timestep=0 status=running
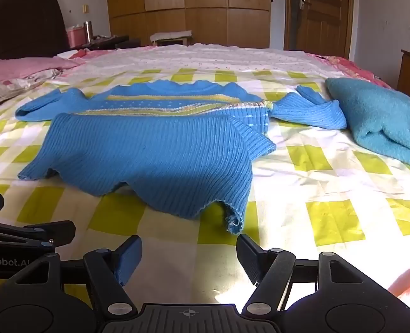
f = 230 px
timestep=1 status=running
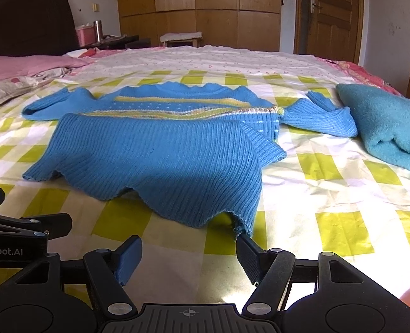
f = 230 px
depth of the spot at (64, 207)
0.238 m
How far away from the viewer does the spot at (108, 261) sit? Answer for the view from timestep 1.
0.087 m
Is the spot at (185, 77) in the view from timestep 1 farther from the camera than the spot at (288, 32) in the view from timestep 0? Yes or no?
No
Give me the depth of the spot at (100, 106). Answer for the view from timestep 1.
0.440 m
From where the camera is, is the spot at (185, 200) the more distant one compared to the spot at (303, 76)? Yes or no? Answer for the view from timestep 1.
No
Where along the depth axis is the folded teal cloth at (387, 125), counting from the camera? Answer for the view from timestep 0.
0.298 m
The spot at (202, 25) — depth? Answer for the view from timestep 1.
2.159 m
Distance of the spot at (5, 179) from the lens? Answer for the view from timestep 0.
0.280 m
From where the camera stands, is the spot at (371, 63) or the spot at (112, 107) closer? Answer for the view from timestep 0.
The spot at (112, 107)
